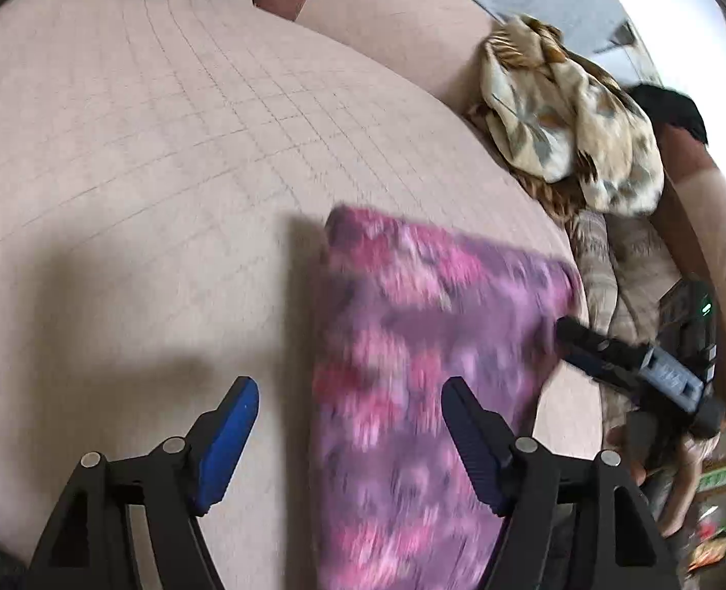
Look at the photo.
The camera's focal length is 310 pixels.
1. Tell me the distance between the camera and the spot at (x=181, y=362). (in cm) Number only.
13.7
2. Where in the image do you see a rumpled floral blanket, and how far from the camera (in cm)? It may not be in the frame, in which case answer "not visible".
(x=573, y=123), 41.5 cm
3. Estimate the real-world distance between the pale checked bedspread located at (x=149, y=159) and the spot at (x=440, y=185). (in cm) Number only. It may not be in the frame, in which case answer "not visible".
30.1
